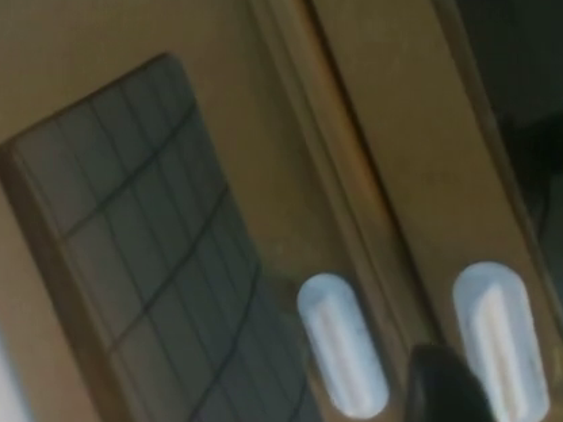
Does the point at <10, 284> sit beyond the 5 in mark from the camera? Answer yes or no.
yes
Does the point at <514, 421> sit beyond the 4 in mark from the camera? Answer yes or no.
yes
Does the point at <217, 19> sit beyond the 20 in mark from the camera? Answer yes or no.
no
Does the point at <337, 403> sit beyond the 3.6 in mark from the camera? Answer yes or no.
yes
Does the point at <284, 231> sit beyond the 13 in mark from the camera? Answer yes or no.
no
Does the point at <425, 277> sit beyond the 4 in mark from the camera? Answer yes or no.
yes
